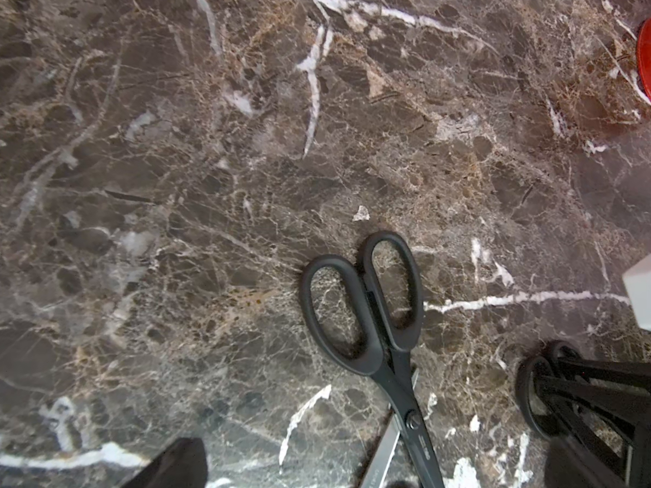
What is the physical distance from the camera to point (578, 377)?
223mm

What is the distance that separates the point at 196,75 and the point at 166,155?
0.131ft

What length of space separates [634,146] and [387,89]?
24.4 centimetres

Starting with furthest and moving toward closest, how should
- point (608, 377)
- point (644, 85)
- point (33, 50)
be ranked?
1. point (644, 85)
2. point (608, 377)
3. point (33, 50)

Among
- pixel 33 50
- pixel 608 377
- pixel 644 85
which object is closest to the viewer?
pixel 33 50

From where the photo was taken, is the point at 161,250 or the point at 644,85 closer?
the point at 161,250

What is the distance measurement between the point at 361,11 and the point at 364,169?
8.9 centimetres

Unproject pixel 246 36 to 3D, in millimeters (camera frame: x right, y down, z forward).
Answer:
(-39, -99, 197)

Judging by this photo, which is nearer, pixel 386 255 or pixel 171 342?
pixel 171 342

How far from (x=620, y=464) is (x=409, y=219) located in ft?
0.55

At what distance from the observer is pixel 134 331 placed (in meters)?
0.17

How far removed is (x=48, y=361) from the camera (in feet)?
0.54

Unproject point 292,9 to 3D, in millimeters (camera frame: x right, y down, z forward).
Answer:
(-16, -119, 205)

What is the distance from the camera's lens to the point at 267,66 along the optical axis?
199 mm

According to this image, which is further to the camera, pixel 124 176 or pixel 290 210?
pixel 290 210

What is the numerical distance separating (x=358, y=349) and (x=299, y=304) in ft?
0.14

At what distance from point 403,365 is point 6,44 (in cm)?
22.6

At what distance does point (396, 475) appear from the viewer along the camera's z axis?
0.20 m

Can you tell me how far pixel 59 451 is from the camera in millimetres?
162

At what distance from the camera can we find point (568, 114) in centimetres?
26.6

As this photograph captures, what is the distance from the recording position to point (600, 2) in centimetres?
28.7

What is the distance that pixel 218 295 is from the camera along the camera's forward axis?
0.602ft

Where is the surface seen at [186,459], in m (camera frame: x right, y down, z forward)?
(-0.032, 0.048, 0.091)
